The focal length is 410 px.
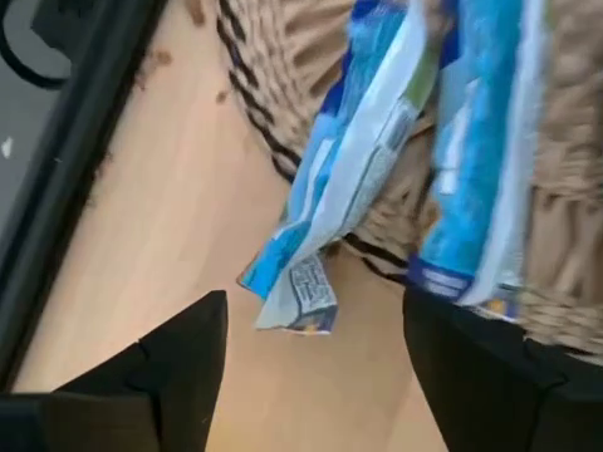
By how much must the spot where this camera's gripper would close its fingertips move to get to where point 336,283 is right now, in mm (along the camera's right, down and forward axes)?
(11, 3, 58)

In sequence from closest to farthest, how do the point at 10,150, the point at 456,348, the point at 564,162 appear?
the point at 456,348
the point at 564,162
the point at 10,150

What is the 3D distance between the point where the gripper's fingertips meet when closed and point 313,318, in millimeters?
40

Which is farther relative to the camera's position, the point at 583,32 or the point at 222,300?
the point at 583,32

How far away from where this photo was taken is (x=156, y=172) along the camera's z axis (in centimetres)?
18.2

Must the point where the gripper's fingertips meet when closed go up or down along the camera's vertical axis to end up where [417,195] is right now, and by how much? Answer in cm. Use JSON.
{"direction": "up", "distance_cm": 3.2}

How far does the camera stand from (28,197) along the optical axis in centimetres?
17.1

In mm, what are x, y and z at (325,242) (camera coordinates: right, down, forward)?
(8, 6, 145)

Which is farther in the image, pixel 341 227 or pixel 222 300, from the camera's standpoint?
pixel 341 227

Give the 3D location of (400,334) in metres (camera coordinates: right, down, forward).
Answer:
(0.039, 0.043, 0.162)

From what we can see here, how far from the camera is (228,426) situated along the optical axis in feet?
0.540

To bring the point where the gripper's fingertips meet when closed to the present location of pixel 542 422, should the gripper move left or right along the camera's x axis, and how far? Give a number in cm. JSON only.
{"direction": "right", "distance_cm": 3.2}

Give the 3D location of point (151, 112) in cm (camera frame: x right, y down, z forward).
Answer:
(-7.1, -5.3, 18.7)

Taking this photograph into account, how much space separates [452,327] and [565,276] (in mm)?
97

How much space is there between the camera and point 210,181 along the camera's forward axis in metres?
0.179

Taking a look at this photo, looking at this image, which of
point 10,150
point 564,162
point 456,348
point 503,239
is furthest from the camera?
point 10,150

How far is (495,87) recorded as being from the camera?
0.461ft

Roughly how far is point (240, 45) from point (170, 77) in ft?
0.121

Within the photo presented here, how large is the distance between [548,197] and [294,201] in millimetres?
95

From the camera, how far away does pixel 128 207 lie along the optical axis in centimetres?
18.2

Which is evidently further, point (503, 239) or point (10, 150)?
point (10, 150)

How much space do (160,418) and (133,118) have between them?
161 mm

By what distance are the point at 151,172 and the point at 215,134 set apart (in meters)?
0.034

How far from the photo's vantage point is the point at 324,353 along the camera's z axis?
164 mm

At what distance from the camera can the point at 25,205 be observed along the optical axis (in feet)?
0.559

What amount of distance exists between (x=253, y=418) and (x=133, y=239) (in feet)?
0.306

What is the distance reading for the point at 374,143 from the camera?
144mm
